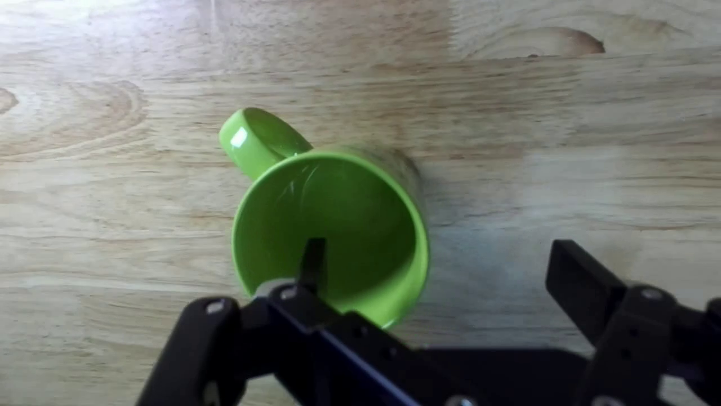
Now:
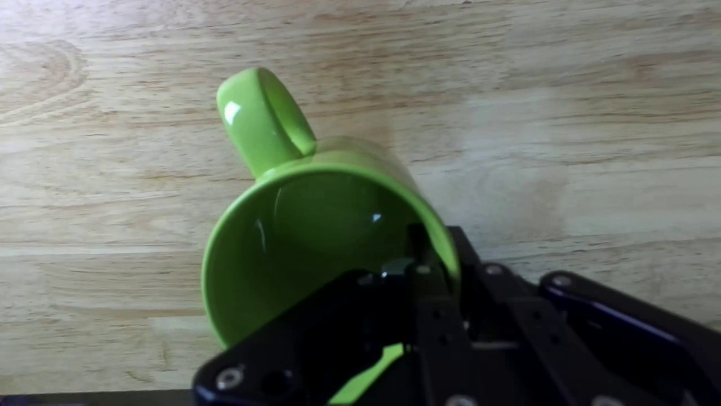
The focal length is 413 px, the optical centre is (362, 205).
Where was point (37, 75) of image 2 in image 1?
[100, 113]
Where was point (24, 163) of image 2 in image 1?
[78, 196]
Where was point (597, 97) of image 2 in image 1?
[677, 159]
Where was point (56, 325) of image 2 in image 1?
[88, 359]
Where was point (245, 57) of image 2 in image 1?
[300, 102]
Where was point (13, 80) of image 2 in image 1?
[78, 116]
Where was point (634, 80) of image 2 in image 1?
[720, 143]
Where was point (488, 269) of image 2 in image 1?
on the gripper
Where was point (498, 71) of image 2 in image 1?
[565, 126]
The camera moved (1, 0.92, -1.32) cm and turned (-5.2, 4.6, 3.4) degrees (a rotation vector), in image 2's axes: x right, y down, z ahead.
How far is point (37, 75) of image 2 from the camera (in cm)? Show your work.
Match in image 1: (100, 113)
Lens distortion: small
Without the rotation = (100, 113) rotated by (5.2, -4.6, -3.4) degrees = (37, 84)
Shift in y = 84 − 75 = 9 px, too small to triangulate
Depth by eye ≈ 26.7 cm
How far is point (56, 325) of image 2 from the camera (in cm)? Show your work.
Match in image 1: (88, 359)
Lens distortion: small
Without the rotation = (88, 359) rotated by (5.2, -4.6, -3.4) degrees = (56, 342)
Shift in y = 342 − 325 = 17 px
Pixels from centre = 342 − 205 = 137 px
Depth = (focal length × move down − pixels from centre × move ahead) ÷ shift = (413 × 0.92 − 137 × (-1.32)) ÷ 17 = (379.96 − (-180.84)) ÷ 17 = 560.8 ÷ 17 = 33.0 cm
